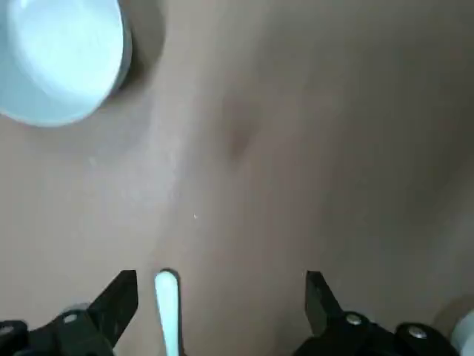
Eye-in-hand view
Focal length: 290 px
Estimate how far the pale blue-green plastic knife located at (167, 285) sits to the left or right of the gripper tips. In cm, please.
Maybe 6.3 cm left.
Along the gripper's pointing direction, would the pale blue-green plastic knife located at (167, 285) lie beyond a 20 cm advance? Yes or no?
No
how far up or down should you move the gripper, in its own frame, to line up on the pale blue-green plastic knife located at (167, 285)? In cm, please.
Shift 6.5 cm down.
